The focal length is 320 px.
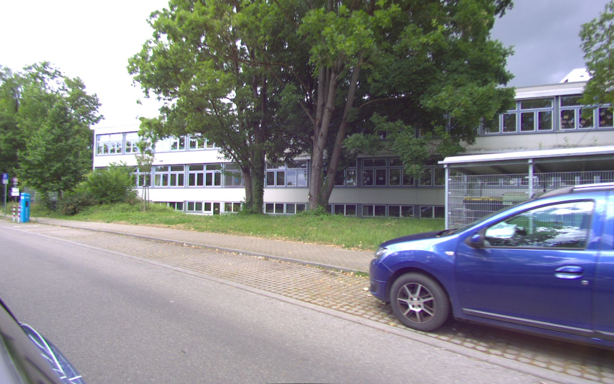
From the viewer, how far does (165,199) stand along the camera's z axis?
34952 mm

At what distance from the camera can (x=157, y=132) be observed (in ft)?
61.2

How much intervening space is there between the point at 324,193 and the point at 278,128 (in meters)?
8.17

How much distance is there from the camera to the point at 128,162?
3705 centimetres

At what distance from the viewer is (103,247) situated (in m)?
9.18

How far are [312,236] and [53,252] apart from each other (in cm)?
745

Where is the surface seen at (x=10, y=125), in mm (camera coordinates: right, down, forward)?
(-40795, -8835, 44660)

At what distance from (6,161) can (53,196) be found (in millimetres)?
27443

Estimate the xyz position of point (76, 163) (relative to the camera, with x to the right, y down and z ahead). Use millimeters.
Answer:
(-16648, -1993, 23533)

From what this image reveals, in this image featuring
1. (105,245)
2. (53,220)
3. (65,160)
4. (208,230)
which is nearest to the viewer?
(105,245)

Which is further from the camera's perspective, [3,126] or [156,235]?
[3,126]

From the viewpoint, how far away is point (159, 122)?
1880 centimetres

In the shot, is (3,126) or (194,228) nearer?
(194,228)

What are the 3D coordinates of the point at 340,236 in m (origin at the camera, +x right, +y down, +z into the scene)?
(1.22, 1.44, 10.27)

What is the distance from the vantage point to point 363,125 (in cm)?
2278

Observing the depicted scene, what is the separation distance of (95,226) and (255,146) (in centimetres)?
944

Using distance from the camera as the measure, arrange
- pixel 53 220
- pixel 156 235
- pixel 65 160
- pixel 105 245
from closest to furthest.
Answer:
pixel 105 245
pixel 156 235
pixel 53 220
pixel 65 160

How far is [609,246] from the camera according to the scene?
8.34 ft

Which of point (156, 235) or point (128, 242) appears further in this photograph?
point (156, 235)

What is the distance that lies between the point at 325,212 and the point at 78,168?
1889 cm

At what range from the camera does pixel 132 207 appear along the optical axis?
25108 mm

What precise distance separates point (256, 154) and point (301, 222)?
6.80m

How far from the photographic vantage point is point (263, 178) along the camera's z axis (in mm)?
20051
